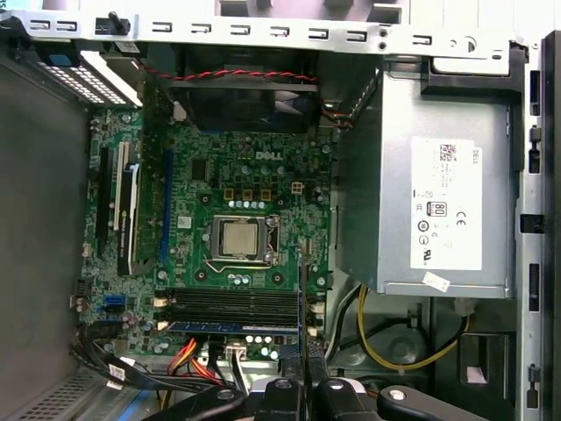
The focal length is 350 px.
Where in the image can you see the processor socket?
x=238, y=238
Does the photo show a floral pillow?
no
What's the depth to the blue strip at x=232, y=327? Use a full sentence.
Measured from the camera, the blue strip at x=232, y=327 is 31.9 cm away.
